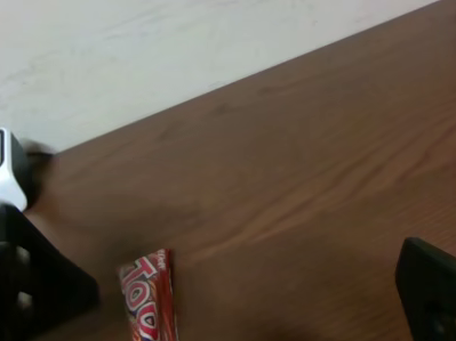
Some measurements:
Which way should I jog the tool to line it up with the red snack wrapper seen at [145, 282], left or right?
left

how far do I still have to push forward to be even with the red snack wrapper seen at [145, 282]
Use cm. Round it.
approximately 15 cm

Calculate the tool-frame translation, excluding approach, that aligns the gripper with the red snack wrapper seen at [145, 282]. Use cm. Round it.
left: 5 cm, then down: 15 cm

